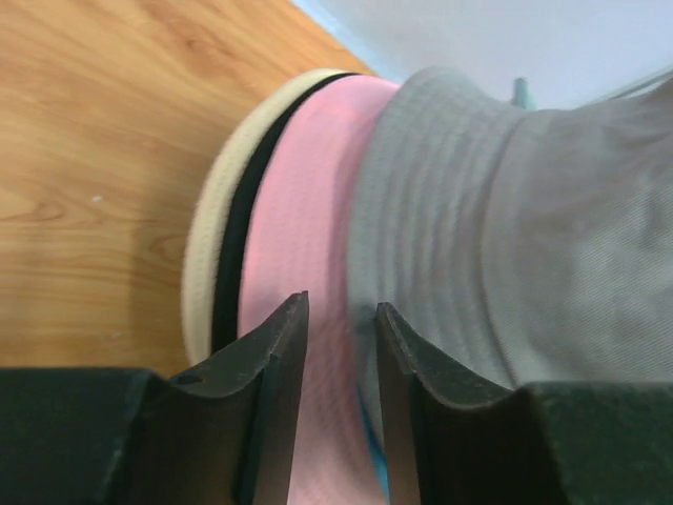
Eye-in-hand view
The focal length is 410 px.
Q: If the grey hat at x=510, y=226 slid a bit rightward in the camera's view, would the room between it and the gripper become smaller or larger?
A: Larger.
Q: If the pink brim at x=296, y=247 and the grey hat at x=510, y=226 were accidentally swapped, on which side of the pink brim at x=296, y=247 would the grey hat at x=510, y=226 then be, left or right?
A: Left.
